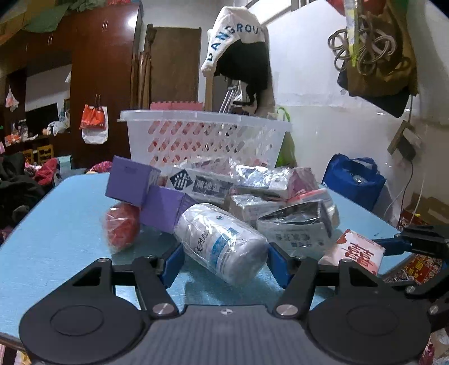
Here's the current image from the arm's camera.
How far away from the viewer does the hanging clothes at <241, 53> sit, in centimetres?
Somewhere near 114 centimetres.
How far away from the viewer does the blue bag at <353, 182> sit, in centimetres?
Somewhere near 62 centimetres.
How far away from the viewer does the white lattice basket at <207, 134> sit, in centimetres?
Somewhere near 29 centimetres.
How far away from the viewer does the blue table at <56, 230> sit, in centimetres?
Somewhere near 19 centimetres.
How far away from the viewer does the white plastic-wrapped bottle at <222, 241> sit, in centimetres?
Somewhere near 14 centimetres.
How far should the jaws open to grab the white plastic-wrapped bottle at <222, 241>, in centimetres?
Just about 4 centimetres.
